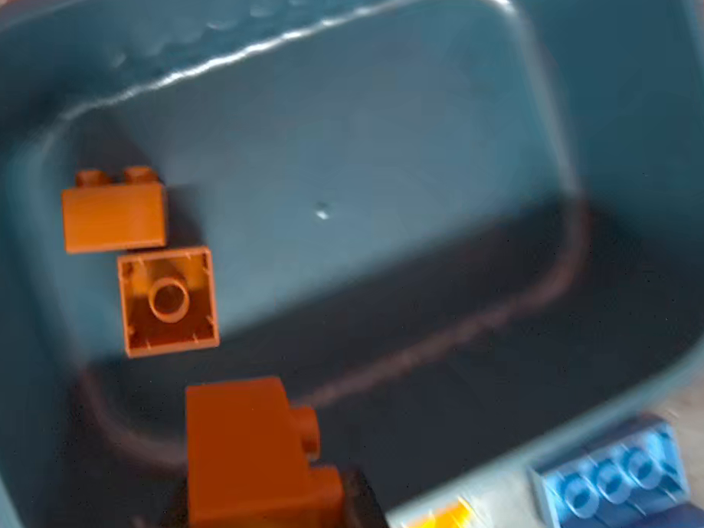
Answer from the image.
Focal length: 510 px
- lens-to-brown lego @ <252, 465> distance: 8 centimeters
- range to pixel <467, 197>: 23 centimeters
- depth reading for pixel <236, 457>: 9 centimeters
